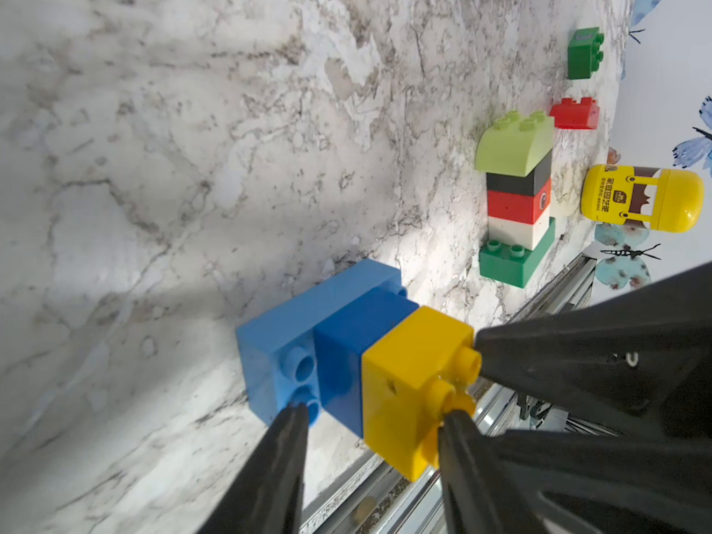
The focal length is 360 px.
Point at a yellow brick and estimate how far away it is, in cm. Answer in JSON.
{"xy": [420, 367], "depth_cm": 9.5}
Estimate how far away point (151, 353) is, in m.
0.098
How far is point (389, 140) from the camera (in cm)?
16.0
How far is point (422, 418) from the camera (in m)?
0.091
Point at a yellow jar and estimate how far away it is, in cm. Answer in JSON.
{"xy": [649, 197], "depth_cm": 43.7}
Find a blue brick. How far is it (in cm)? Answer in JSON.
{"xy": [274, 338], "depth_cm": 11.0}
